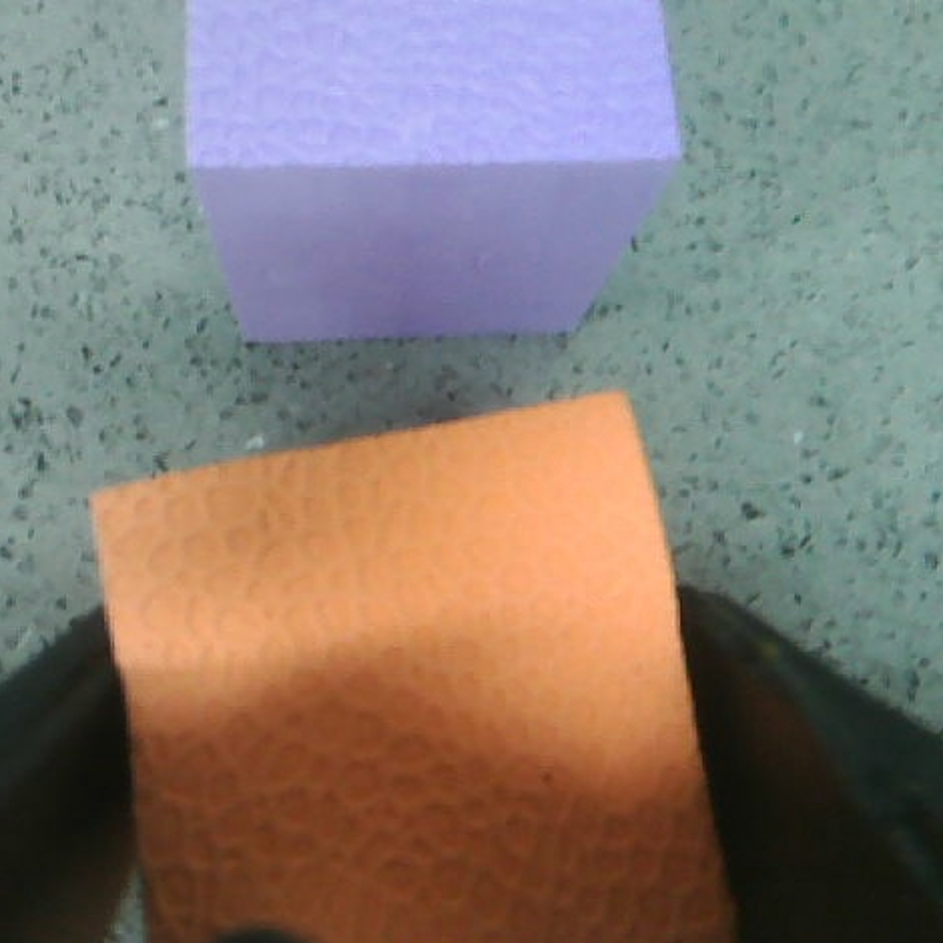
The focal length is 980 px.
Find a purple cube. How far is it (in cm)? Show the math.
Location: (416, 169)
Endpoints: (193, 170), (673, 170)
Span in pixels = 673 - 193 = 480 px
Real span ≈ 5.9 cm
Depth = focal length * real span / span in pixels = 980 * 5.9 / 480 = 12.0 cm
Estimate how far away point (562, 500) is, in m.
0.104
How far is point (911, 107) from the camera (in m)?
0.194
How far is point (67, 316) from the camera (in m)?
0.173
